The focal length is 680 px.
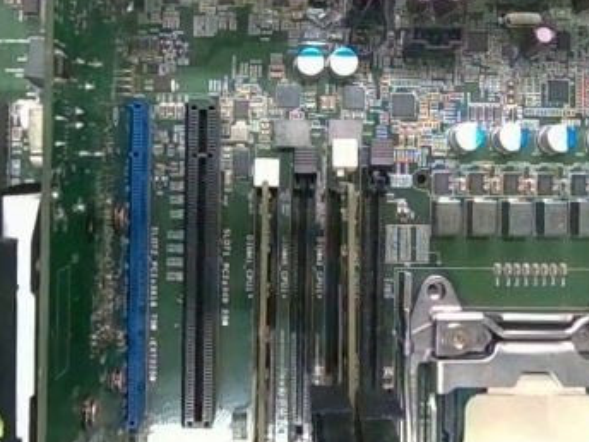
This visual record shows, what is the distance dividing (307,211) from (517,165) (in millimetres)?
63

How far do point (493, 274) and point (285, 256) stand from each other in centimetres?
6.1

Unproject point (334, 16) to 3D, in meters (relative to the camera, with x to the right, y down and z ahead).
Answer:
(0.012, -0.060, 0.194)

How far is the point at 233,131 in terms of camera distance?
0.196 meters

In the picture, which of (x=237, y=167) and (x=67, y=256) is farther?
(x=237, y=167)

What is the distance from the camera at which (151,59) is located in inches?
7.66

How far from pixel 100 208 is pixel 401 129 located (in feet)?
0.289

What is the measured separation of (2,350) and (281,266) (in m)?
0.085

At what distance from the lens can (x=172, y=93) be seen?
0.195 meters

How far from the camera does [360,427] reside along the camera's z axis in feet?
0.431

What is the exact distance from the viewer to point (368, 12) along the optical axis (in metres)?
0.193

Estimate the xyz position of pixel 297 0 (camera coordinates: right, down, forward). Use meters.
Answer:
(0.001, -0.064, 0.194)

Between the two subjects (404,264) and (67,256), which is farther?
(404,264)

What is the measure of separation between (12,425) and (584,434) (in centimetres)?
15.1

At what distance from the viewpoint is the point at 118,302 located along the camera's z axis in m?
0.179

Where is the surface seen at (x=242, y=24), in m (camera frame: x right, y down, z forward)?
(-0.015, -0.057, 0.194)

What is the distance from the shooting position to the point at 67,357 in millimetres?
140

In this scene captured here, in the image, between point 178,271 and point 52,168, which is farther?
point 178,271

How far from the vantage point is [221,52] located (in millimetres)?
195

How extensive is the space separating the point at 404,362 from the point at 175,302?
0.223 feet

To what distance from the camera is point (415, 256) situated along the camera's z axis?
0.653 feet
